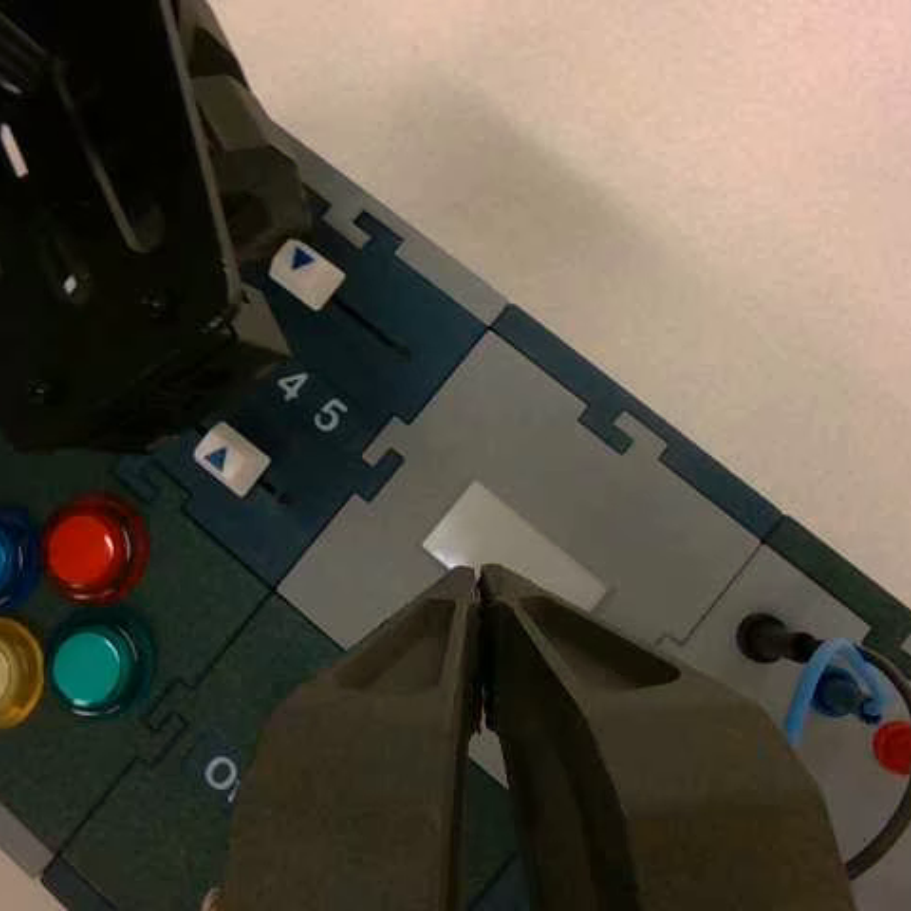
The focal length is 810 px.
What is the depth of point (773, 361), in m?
0.315
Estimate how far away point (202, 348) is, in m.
0.120
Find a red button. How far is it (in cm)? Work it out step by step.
Pixel: (93, 541)
Edges: (95, 496), (95, 600)
Span in pixels = 600 - 496 = 104 px
Physical span ≈ 3.1 cm
Distance = focal length * physical span / span in pixels = 810 * 3.1 / 104 = 24.1 cm
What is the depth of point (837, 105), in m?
0.324
